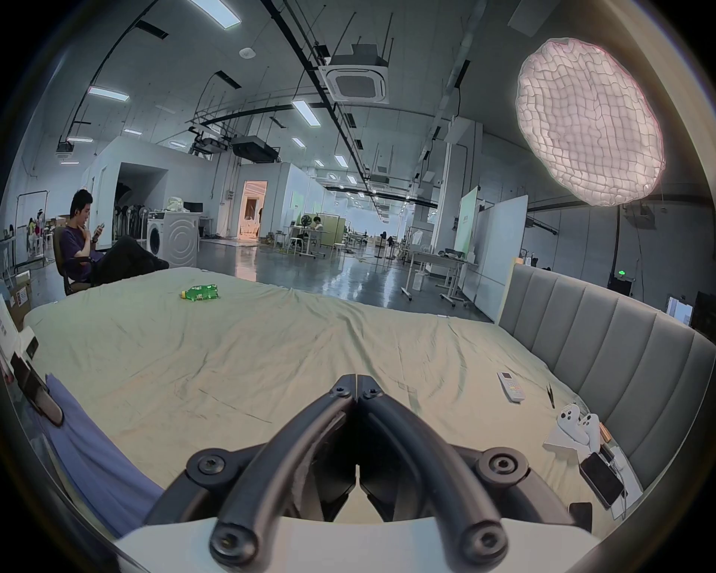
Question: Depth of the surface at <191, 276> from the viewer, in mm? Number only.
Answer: 944

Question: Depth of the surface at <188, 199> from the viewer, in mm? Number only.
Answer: 5295

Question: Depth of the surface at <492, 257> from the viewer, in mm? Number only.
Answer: 2882

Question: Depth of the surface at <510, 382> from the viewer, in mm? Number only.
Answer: 483

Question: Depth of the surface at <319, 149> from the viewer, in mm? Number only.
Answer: 6622

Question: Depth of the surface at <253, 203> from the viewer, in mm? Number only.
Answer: 6806

